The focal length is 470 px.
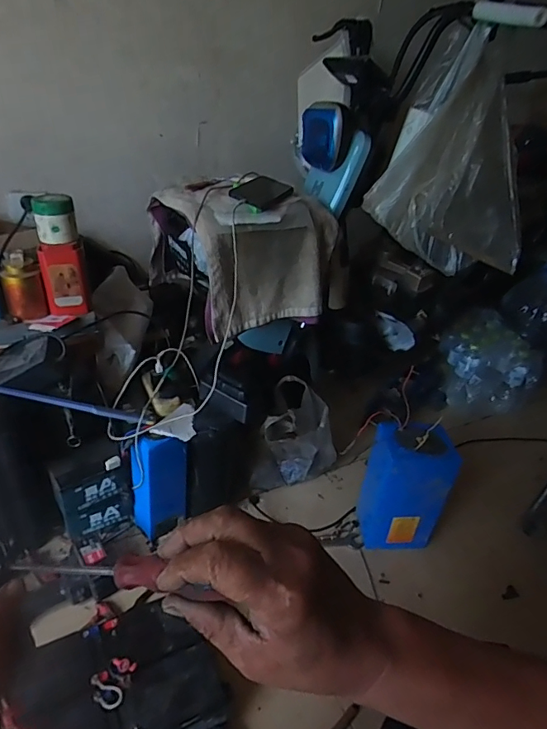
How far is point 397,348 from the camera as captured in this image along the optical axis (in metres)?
1.251

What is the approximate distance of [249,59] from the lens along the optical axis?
114.6 centimetres

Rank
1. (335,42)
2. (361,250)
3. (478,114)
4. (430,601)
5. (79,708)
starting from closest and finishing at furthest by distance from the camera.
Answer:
(79,708) → (478,114) → (430,601) → (335,42) → (361,250)

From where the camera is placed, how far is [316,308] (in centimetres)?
101.0

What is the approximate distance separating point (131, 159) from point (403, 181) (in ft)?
2.309

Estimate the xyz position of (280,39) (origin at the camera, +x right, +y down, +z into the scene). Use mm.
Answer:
(17, -770, 1119)

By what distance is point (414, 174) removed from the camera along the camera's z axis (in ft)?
3.020

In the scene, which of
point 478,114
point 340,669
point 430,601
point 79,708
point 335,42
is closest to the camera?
point 340,669

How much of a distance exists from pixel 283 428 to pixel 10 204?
846mm

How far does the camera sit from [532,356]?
144.4cm

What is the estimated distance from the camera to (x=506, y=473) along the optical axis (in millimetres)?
1313

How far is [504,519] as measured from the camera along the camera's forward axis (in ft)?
4.087

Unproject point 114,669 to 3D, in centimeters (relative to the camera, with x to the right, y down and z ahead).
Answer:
(-24.7, 47.4, 73.4)

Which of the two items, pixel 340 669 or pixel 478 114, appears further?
pixel 478 114

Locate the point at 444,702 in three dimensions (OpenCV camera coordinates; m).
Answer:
(0.107, 0.212, 0.297)

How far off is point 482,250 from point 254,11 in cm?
75.0

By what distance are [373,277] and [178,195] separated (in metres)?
0.662

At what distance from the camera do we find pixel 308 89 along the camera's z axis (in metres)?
1.158

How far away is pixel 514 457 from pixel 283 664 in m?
1.258

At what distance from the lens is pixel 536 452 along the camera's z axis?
135.1cm

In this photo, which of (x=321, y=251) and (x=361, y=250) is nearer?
(x=321, y=251)

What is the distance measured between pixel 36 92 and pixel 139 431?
79.0 centimetres

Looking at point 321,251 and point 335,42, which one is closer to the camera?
point 321,251
